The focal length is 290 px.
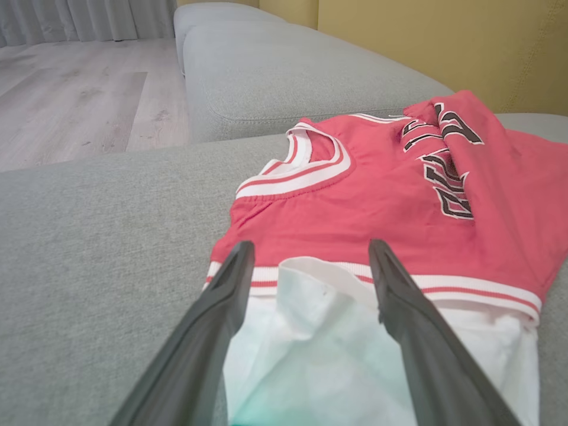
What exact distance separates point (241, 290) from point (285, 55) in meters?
0.71

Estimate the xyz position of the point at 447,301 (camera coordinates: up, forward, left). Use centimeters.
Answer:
(-4.0, 12.2, -7.4)

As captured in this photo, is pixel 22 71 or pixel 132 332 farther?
pixel 22 71

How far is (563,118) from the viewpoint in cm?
41.9

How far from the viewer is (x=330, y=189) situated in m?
0.20

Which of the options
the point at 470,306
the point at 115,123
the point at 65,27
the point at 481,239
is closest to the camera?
the point at 470,306

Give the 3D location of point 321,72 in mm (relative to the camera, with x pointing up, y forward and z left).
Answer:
(280, 582, -76)

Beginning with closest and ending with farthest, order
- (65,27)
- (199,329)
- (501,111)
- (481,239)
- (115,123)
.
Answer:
(199,329) < (481,239) < (501,111) < (115,123) < (65,27)

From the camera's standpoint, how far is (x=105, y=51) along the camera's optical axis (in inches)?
96.81

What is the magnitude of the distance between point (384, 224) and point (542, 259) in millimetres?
93

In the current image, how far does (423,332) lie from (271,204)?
0.442 feet

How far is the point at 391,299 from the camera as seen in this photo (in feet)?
0.24

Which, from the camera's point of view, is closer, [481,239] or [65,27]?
[481,239]

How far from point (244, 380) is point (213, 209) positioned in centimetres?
11.7

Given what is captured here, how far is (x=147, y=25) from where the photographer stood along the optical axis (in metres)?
2.90

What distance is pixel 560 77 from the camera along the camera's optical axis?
0.53m

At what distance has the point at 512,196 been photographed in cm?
20.0

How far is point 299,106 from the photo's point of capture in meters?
0.50

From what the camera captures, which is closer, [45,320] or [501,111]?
[45,320]

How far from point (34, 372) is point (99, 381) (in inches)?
1.13

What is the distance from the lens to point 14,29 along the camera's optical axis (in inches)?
104.56

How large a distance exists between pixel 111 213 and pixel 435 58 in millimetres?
811

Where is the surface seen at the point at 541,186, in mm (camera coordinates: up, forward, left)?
(23, 214, -209)
